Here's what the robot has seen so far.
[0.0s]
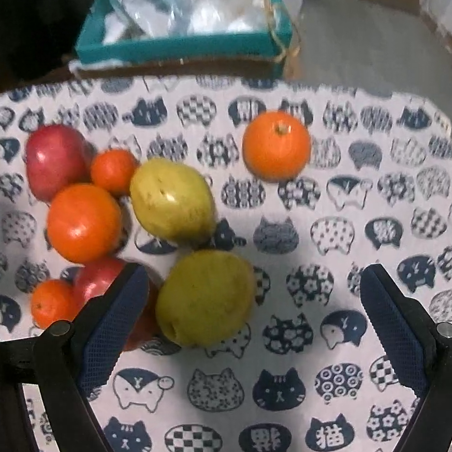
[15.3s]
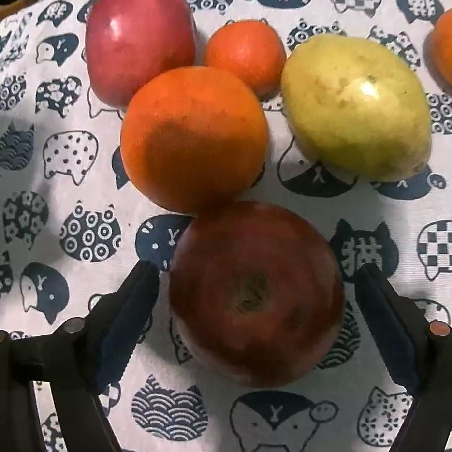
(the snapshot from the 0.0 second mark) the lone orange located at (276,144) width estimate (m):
0.061
